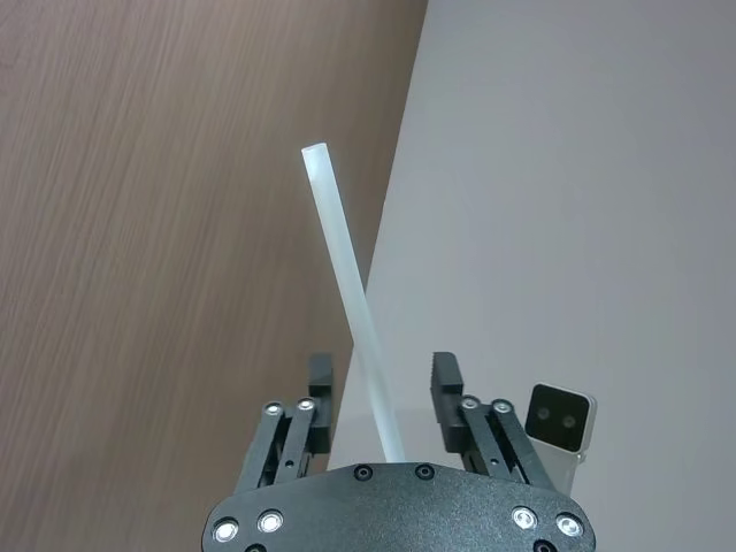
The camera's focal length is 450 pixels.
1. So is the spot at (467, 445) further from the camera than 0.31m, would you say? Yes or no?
No.
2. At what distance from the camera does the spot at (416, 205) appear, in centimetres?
86.8cm.
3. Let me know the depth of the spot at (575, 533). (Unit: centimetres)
11.7cm.
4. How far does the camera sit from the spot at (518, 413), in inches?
29.6in.
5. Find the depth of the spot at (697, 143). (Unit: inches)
28.2in.
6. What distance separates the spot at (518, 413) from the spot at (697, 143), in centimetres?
52.2cm.
